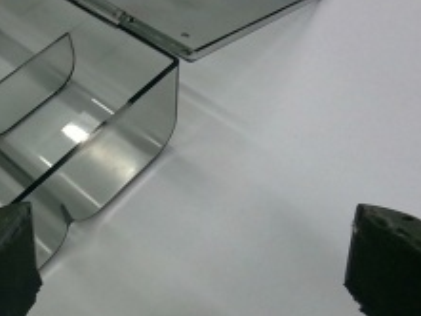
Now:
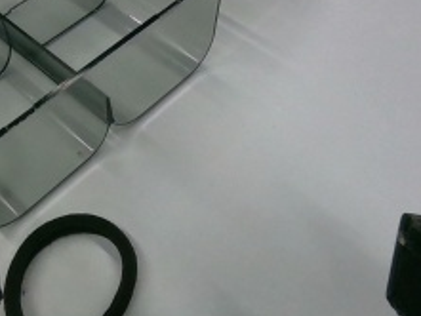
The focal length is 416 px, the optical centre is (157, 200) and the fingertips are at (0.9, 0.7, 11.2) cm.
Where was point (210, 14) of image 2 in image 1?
[169, 104]
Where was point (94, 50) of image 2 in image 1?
[55, 132]
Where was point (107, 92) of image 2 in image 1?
[64, 197]
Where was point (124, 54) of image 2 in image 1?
[84, 152]
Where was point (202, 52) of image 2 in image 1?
[166, 136]
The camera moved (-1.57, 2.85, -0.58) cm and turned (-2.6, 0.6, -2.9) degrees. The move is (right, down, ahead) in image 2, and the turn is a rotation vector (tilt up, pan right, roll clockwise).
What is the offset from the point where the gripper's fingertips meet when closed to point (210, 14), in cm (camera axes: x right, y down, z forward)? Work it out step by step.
In image 1: (169, 104)
Lens distortion: small
Corrected for the turn = (169, 104) rotated by (2.6, -0.6, 2.9) degrees = (170, 85)
Parallax in y = 85 - 14 = 71 px
Pixels from centre = 85 - 200 = -115 px
Depth = (focal length × move down - pixels from centre × move ahead) / parallax = (416 × 2.85 - (-115) × (-0.58)) / 71 = (1185.6 - 66.7) / 71 = 1118.9 / 71 = 15.8 cm
Right of the camera = (x - centre x) × depth / focal length = (210 - 157) × 15.8 / 416 = 2.0 cm
Down from the camera = (y - centre y) × depth / focal length = (14 - 200) × 15.8 / 416 = -7.1 cm
Offset = (right, down, depth) - fingertips = (2.0, -7.1, 15.8) - (0.9, 0.7, 11.2) = (1.1, -7.8, 4.6) cm
Between the fingers? no
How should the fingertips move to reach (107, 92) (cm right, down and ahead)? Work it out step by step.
In image 1: (64, 197)
Lens distortion: small
Corrected for the turn = (64, 197) rotated by (2.6, -0.6, 2.9) degrees = (60, 173)
Parallax in y = 173 - 92 = 81 px
Pixels from centre = 173 - 200 = -27 px
Depth = (focal length × move down - pixels from centre × move ahead) / parallax = (416 × 2.85 - (-27) × (-0.58)) / 81 = (1185.6 - 15.66) / 81 = 1169.94 / 81 = 14.4 cm
Right of the camera = (x - centre x) × depth / focal length = (107 - 157) × 14.4 / 416 = -1.7 cm
Down from the camera = (y - centre y) × depth / focal length = (92 - 200) × 14.4 / 416 = -3.7 cm
Offset = (right, down, depth) - fingertips = (-1.7, -3.7, 14.4) - (0.9, 0.7, 11.2) = (-2.6, -4.4, 3.2) cm
Between the fingers? no
